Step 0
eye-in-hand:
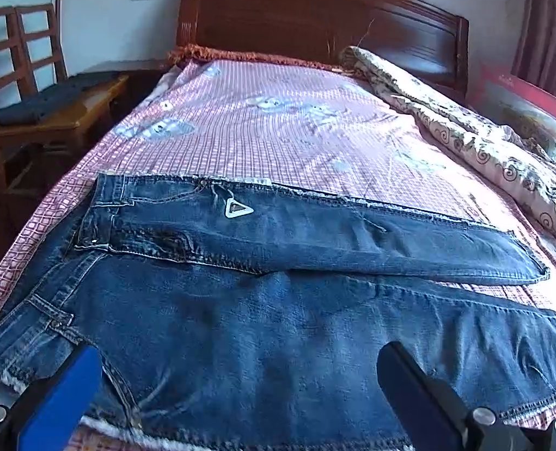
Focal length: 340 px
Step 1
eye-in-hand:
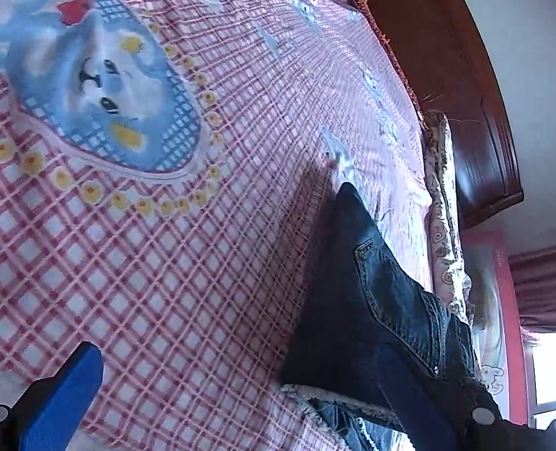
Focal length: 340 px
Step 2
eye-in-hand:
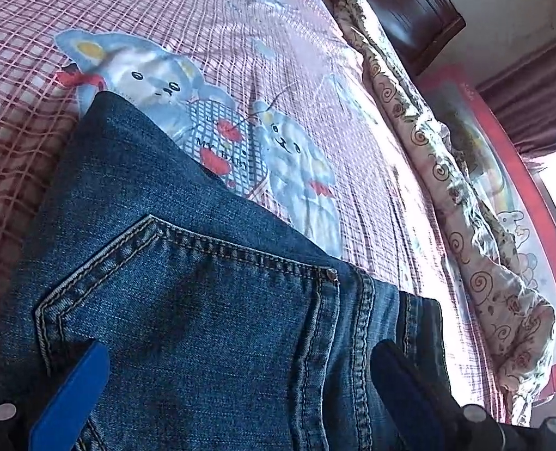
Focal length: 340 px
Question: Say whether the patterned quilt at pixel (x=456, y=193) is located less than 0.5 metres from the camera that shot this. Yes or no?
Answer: No.

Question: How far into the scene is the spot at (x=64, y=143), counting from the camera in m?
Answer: Looks like 0.147 metres.

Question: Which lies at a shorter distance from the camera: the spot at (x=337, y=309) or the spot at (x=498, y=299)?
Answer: It looks like the spot at (x=337, y=309) is nearer.

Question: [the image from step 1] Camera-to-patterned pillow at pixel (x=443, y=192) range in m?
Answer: The patterned pillow at pixel (x=443, y=192) sits about 1.273 metres away.

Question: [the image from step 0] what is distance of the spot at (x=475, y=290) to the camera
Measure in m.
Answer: About 0.433 metres from the camera.

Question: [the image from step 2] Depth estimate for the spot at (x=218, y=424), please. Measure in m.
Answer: 0.107 metres from the camera.

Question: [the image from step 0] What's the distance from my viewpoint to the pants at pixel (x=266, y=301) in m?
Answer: 0.339 metres, roughly.

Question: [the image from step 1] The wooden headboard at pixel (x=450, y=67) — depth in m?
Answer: About 1.569 metres.

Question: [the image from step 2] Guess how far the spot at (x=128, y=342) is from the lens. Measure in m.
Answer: Somewhere near 0.102 metres.

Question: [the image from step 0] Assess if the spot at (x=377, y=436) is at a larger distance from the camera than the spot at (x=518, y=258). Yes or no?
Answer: No.

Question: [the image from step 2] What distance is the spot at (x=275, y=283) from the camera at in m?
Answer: About 0.150 metres from the camera.

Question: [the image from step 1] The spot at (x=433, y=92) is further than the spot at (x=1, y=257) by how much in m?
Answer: By about 1.571 metres.

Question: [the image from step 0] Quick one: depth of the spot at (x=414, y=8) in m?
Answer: 1.625 metres, roughly.

